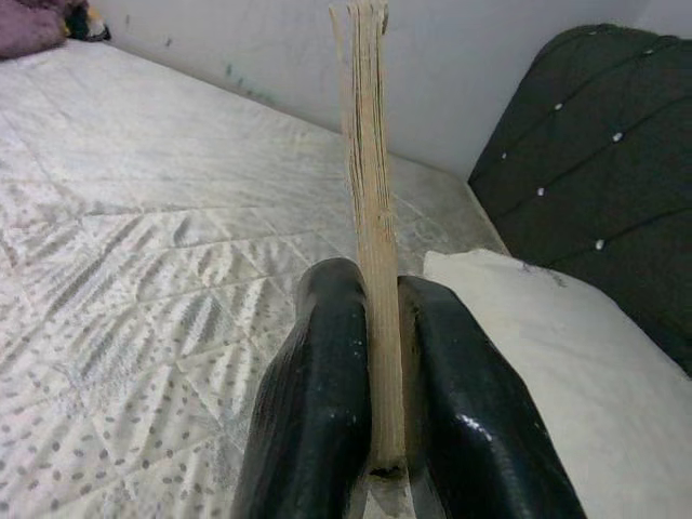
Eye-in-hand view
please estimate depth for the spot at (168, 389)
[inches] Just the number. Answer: 18.3
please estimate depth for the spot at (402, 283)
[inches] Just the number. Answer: 3.6
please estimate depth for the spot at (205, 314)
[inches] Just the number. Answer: 22.7
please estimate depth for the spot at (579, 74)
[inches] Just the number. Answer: 42.4
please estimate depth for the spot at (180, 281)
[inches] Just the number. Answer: 23.8
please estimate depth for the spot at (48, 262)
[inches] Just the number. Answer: 21.6
